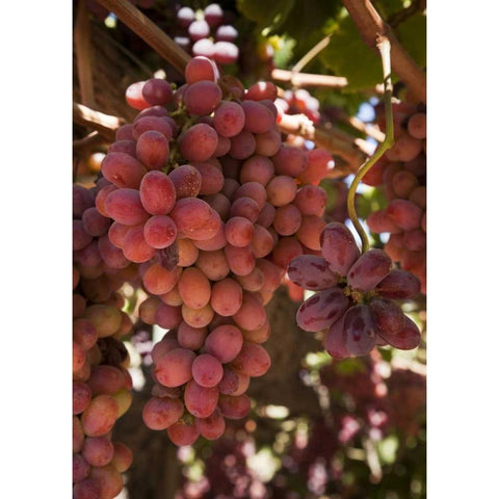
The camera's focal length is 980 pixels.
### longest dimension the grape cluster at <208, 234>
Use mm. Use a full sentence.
The physical length of the grape cluster at <208, 234> comes to roughly 201 mm.

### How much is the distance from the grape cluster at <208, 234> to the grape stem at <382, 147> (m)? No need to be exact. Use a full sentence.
The straight-line distance between the grape cluster at <208, 234> and the grape stem at <382, 147> is 0.10 m.

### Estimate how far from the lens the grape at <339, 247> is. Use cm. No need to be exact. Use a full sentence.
The camera is separated from the grape at <339, 247> by 48 cm.

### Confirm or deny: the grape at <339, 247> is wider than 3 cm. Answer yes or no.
No.

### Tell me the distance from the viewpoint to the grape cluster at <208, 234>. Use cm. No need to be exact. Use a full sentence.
Seen from the camera, the grape cluster at <208, 234> lies at a depth of 48 cm.

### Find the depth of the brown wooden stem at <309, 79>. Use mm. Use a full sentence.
The z-distance from the camera to the brown wooden stem at <309, 79> is 821 mm.

